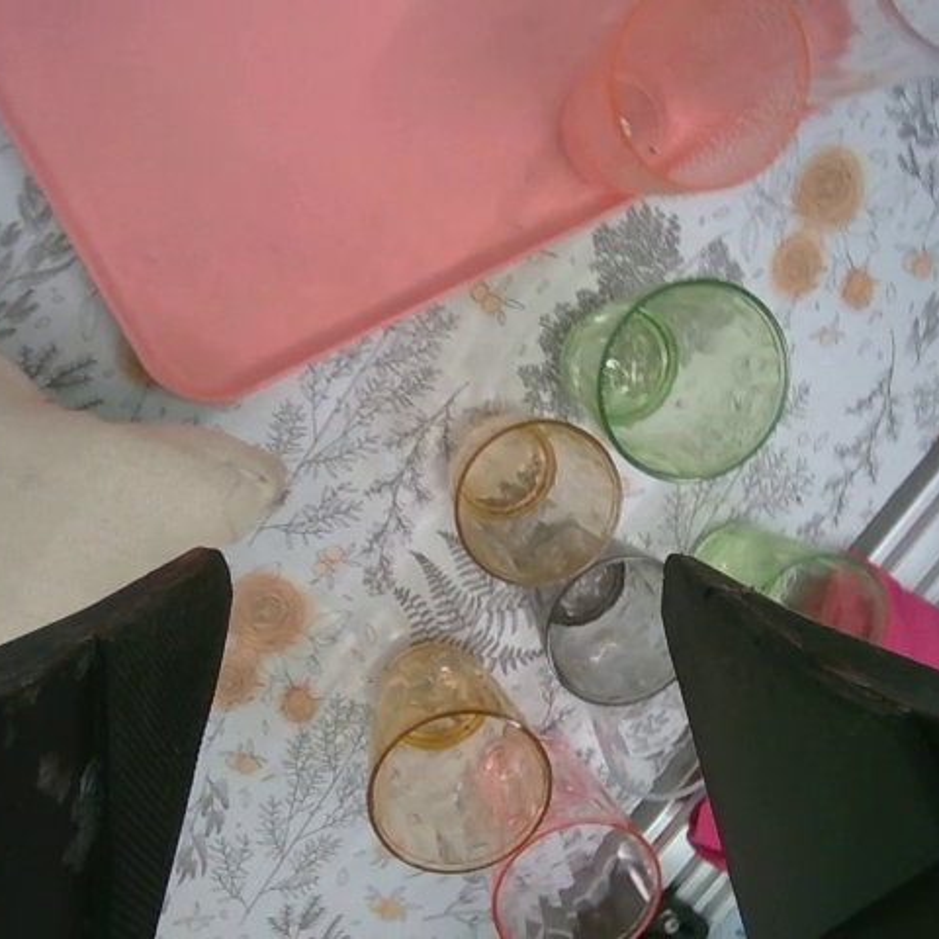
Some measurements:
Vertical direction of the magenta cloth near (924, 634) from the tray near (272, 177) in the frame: down
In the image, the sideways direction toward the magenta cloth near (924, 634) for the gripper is right.
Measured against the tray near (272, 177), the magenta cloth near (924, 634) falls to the right in the image.
